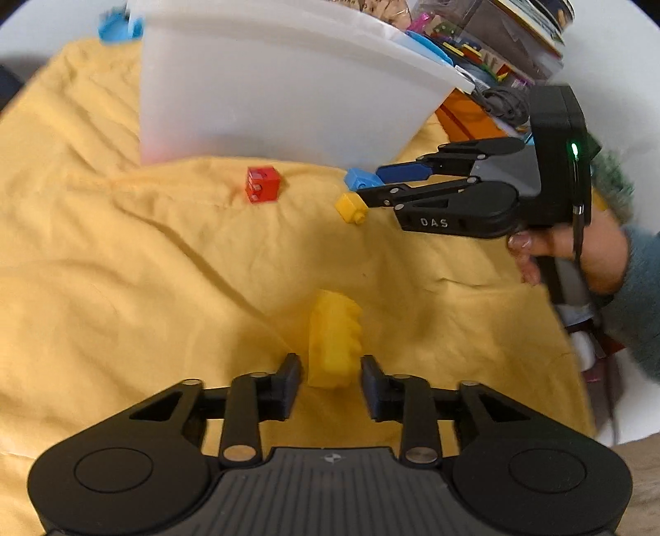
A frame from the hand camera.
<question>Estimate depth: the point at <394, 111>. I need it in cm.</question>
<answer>It's about 20.9 centimeters away.</answer>
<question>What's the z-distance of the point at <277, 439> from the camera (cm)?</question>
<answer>It's about 13.2 centimeters away.</answer>
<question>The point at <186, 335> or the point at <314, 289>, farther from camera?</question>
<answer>The farther one is the point at <314, 289>.</answer>
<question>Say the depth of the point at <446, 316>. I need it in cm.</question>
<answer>About 21.6 centimeters.</answer>
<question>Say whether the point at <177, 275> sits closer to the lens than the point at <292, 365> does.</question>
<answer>No.</answer>
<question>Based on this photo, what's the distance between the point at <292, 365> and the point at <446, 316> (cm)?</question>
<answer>My estimate is 14.0 centimeters.</answer>
